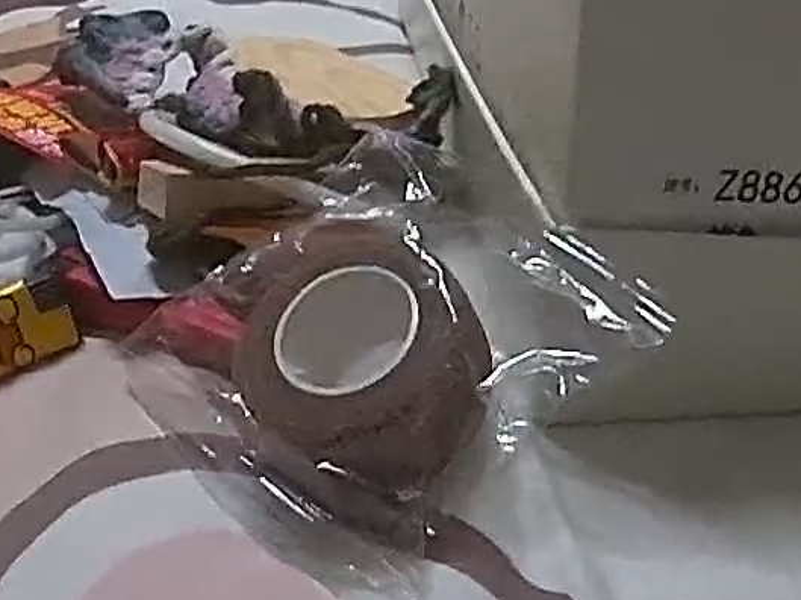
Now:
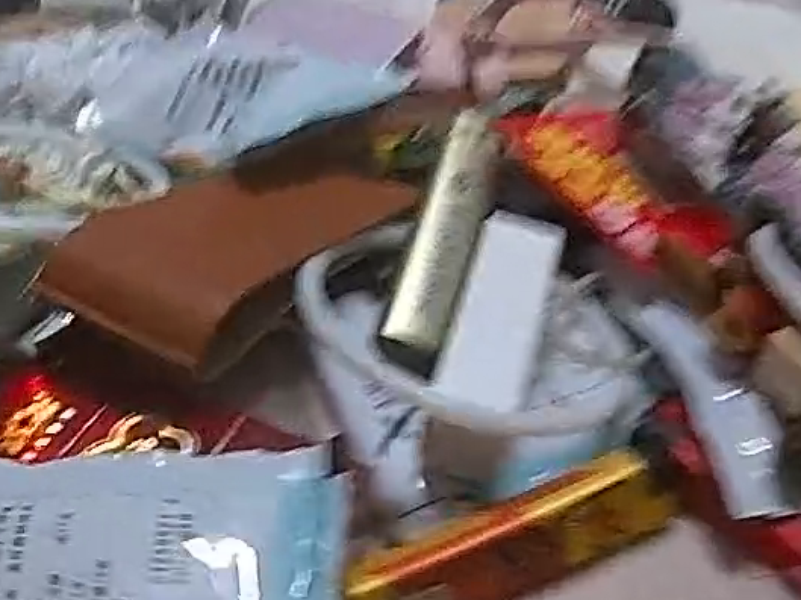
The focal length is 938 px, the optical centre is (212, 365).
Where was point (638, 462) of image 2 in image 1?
[26, 280]
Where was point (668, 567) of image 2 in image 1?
[78, 369]
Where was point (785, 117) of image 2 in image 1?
[212, 47]
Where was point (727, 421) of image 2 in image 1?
[112, 243]
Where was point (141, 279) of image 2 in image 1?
out of view
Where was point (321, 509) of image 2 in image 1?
out of view
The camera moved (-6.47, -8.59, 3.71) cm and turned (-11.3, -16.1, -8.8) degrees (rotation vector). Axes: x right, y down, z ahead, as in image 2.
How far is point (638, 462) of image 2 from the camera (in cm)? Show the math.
Match in image 1: (26, 280)
Lens distortion: too large to triangulate
Estimated depth: about 18.0 cm
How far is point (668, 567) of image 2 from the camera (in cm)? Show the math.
Match in image 1: (78, 369)
Lens distortion: too large to triangulate
Estimated depth: about 18.0 cm
